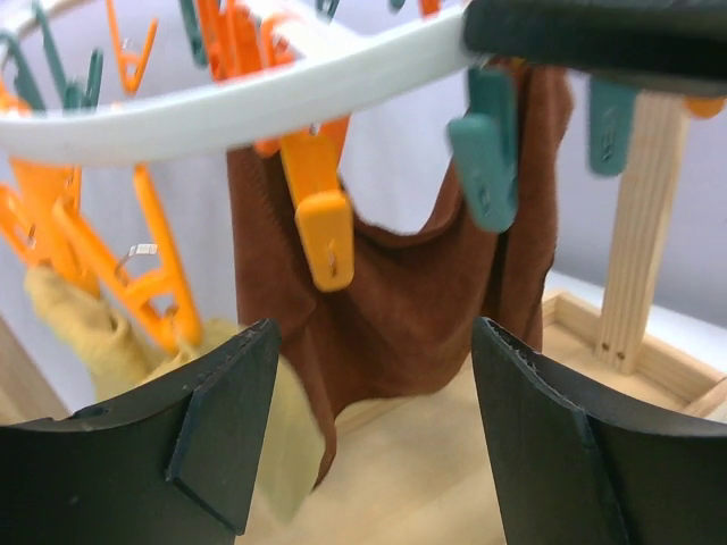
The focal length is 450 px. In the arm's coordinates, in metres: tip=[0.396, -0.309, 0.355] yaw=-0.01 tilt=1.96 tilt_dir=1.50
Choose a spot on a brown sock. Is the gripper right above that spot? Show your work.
Brown sock: at (409, 285)
Where the gripper would land: (364, 328)
Offset right in the image: about 0.019 m
Offset up in the image: about 0.163 m
Image right, in the arm's axes = (cos(yaw), sin(yaw)) = (cos(-0.01), sin(-0.01)) = (1.000, -0.010)
Image up, in the arm's axes = (-sin(yaw), cos(yaw)) = (0.010, 1.000)
Move = offset right * image right + offset up * image up = 0.019 * (1.000, -0.010) + 0.163 * (0.010, 1.000) = (0.021, 0.163) m
Target = tip + move = (0.396, -0.309) + (0.021, 0.163) = (0.417, -0.146) m
Distance to move = sqrt(0.021^2 + 0.163^2) = 0.164 m
Lined up (within 0.02 m)? 0.164 >= 0.02, so no
